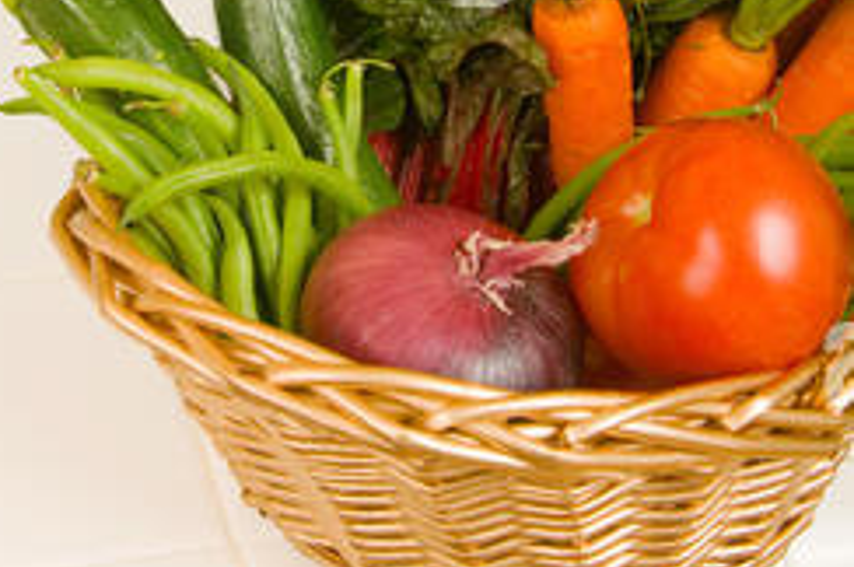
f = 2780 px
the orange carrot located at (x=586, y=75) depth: 89.8 cm.
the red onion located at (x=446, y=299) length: 7.9 cm.
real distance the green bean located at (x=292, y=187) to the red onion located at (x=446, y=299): 8.0 cm.
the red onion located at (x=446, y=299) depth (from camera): 79.7 cm.
